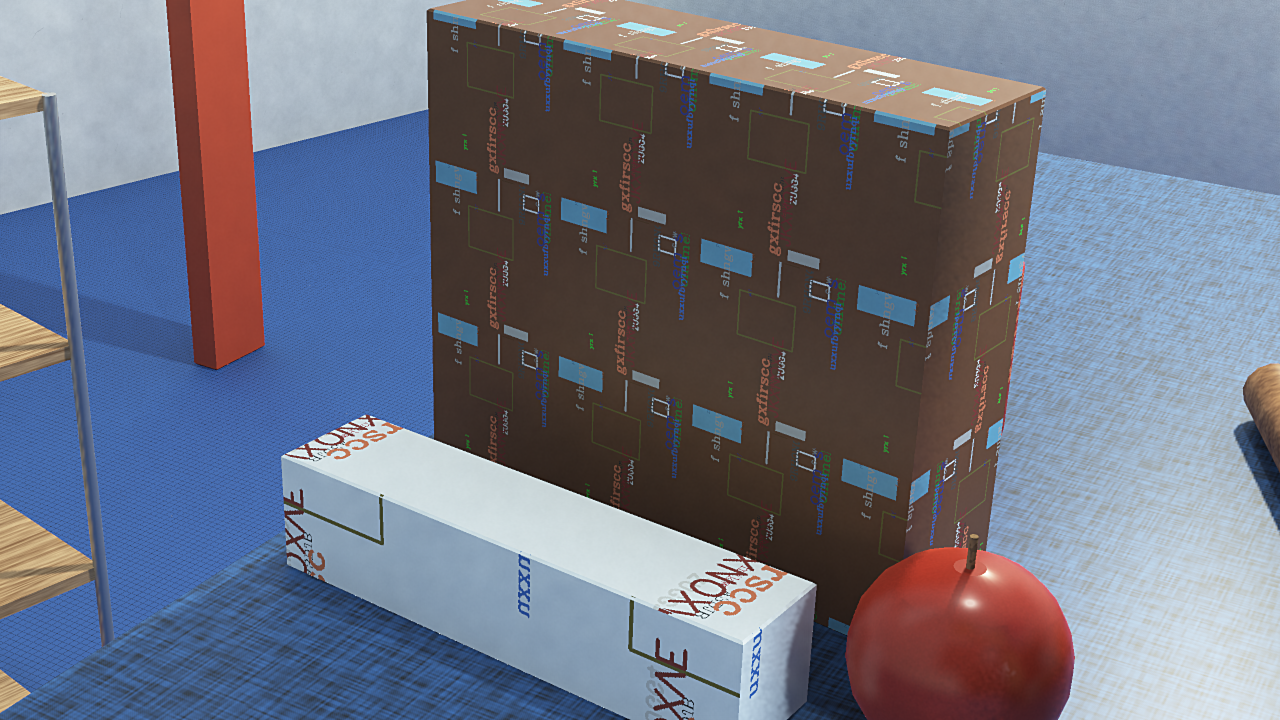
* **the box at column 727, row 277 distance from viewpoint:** 55.7 centimetres.
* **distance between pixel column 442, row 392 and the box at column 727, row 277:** 15.0 centimetres.
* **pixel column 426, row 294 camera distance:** 327.4 centimetres.
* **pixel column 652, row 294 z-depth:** 57.9 centimetres.
